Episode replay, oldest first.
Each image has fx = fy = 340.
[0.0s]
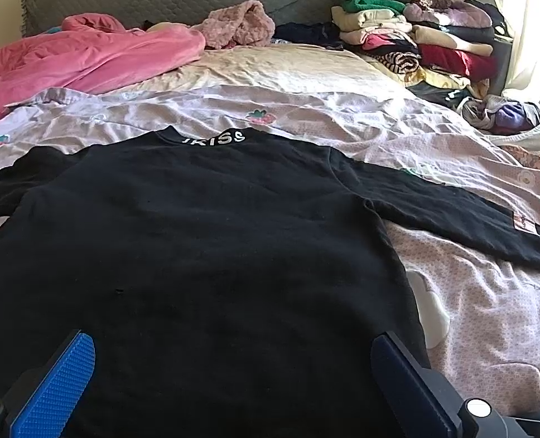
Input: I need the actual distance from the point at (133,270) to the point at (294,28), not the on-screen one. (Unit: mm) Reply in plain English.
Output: About 1943 mm, straight-line.
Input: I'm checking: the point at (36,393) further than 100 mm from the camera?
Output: no
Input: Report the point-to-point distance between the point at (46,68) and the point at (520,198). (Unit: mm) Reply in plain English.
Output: My estimate is 1159 mm.
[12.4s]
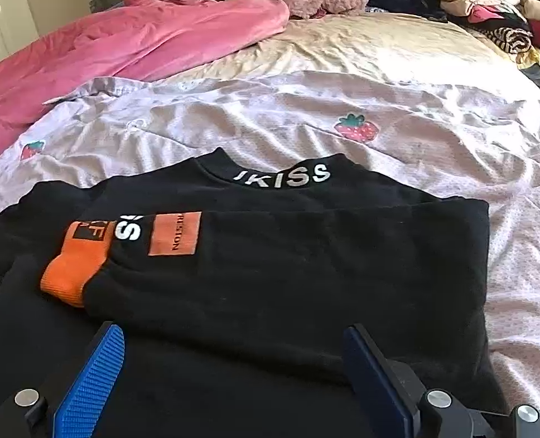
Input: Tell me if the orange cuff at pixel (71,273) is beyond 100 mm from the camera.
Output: yes
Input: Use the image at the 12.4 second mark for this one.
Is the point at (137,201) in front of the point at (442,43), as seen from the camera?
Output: yes
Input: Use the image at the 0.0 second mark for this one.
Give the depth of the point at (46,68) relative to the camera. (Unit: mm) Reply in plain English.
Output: Roughly 769 mm.
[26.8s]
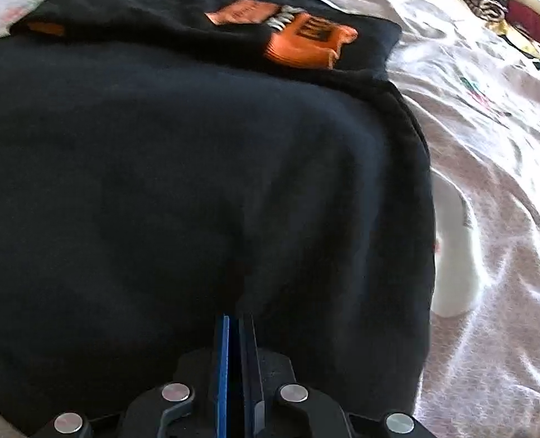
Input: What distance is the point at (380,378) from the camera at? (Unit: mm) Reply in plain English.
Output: About 113 mm from the camera.
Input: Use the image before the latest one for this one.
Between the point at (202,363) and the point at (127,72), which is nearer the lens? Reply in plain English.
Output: Looks like the point at (202,363).
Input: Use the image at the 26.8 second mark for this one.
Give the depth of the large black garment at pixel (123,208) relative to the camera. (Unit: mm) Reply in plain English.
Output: It's roughly 140 mm from the lens.
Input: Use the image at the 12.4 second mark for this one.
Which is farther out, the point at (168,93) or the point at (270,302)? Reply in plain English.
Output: Farther: the point at (168,93)
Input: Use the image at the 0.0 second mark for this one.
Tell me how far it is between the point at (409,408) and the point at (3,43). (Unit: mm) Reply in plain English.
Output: About 3020 mm.
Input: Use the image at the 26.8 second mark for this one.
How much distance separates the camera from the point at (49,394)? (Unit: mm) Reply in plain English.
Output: Close to 98 mm.
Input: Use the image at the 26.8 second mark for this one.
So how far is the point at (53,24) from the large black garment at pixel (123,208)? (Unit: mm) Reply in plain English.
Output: Roughly 231 mm.
